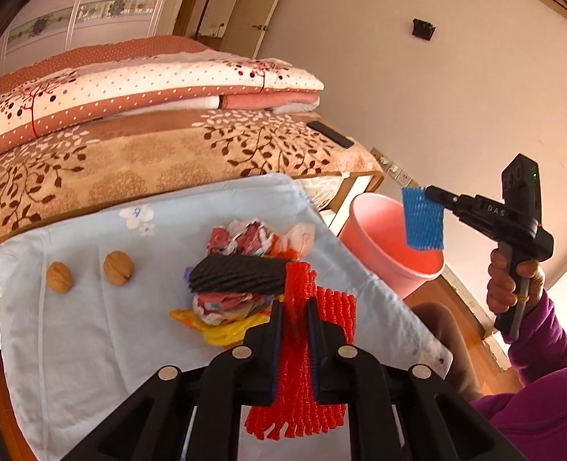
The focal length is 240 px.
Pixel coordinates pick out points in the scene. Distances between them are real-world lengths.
**Question:** Kindly provide the distance between the point at (172, 176) and the point at (412, 56). Roughly is fine. Reply in plain English.
**Answer:** About 159 cm.

**Question:** How far does the camera sit from the point at (412, 56)? Roughly is fine. Reply in plain English.
**Answer:** It's 107 cm away.

**Question:** Which lies at a shorter distance from the camera: the point at (172, 176) or the point at (351, 69)? Reply in plain English.
**Answer:** Pretty sure it's the point at (172, 176).

**Question:** quick q: the point at (198, 66) farther from cam than the point at (278, 62)? Answer yes or no.
**Answer:** no

**Question:** What's the camera's distance to the point at (138, 396)? Roughly is fine. Reply in plain English.
**Answer:** Looks like 5 cm.

**Question:** what depth is the point at (191, 240) at
Roughly is fine. Reply in plain English.
**Answer:** Looks like 30 cm.

**Question:** Length of the straight line joining the point at (191, 240) and the point at (278, 62)? Roughly is fine. Reply in plain English.
**Answer:** It's about 71 cm.

